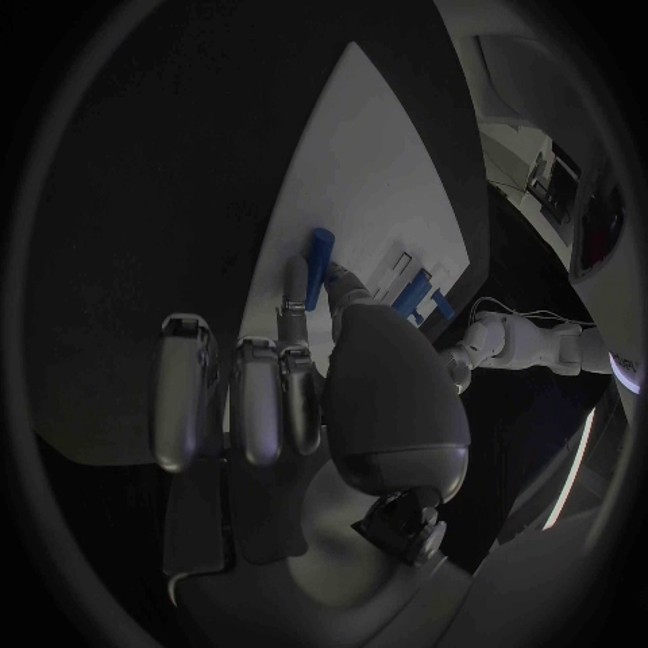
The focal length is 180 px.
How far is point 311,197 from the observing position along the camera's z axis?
10.1 cm

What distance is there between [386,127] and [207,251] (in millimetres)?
130

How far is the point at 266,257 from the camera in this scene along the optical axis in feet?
0.376

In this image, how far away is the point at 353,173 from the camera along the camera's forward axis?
100mm

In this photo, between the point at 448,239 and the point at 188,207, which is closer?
the point at 188,207

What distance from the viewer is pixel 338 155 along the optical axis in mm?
90

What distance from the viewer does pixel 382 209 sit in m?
0.129

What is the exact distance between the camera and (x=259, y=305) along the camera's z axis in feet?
0.454

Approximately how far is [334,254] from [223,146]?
3.81 inches

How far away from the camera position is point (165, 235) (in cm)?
7.6

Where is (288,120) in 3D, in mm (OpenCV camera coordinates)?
(-16, -82, 70)

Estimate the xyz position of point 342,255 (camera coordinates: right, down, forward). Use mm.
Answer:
(19, -44, 143)

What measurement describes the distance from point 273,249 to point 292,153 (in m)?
0.049

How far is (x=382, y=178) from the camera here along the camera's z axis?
0.111 metres

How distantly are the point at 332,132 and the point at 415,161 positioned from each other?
0.253 ft

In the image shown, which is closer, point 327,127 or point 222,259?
point 327,127

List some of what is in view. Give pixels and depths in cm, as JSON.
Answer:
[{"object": "peg", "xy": [317, 266], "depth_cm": 12.5}]

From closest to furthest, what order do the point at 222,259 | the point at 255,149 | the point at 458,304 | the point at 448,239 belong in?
the point at 255,149, the point at 222,259, the point at 448,239, the point at 458,304
